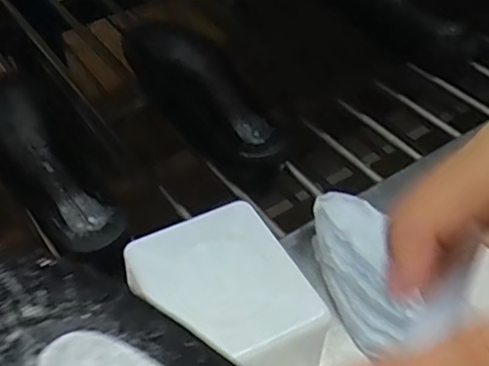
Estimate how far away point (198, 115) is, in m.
0.637
